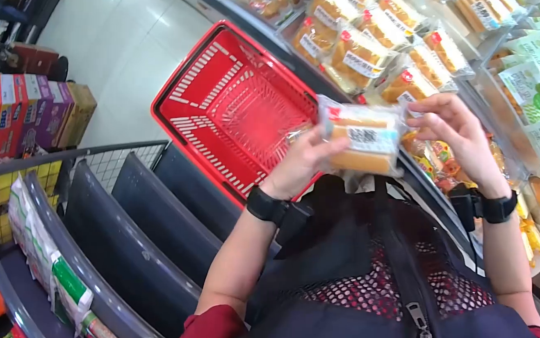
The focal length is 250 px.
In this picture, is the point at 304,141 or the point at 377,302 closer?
the point at 377,302

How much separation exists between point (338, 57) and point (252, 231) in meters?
0.31

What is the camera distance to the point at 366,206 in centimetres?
33.6

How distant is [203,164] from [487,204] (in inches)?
24.35

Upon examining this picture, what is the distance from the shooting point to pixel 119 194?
41.67 inches

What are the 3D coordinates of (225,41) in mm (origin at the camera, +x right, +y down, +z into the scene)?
(-142, -367, 662)

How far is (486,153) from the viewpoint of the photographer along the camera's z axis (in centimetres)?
21.0

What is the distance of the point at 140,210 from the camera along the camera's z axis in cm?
104.8

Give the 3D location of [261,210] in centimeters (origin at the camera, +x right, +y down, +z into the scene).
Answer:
(-1.2, 5.6, 33.8)

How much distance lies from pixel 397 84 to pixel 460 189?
7.68 inches

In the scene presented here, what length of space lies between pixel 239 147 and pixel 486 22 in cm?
80.9

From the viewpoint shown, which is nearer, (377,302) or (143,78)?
(377,302)

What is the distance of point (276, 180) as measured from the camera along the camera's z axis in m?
0.32

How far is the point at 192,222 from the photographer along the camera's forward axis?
952 millimetres

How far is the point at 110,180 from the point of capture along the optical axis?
3.397 ft

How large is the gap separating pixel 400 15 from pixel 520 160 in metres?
0.42

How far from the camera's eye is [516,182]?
0.38 metres

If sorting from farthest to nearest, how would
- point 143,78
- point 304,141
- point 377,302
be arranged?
point 143,78, point 304,141, point 377,302

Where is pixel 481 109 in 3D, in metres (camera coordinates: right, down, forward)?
(0.433, -0.141, 0.380)

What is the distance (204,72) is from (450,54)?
2.105 feet

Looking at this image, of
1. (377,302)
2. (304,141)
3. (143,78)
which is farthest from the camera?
(143,78)

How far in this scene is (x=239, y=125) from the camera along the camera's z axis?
0.89m
